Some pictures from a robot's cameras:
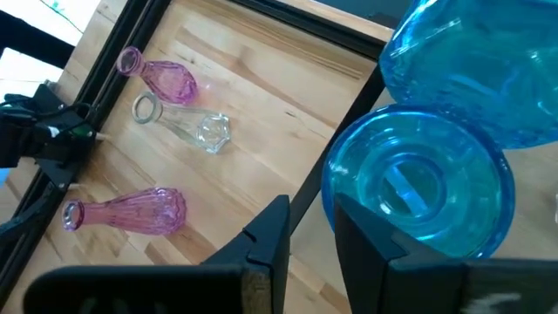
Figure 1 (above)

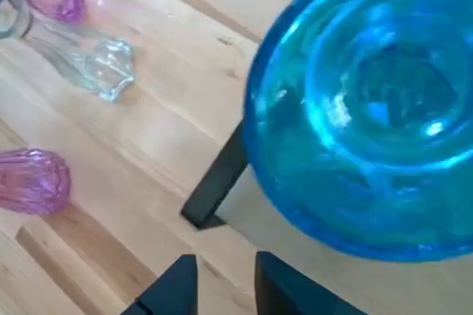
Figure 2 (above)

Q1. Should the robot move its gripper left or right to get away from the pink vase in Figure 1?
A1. right

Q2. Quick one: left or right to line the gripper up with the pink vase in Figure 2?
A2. left

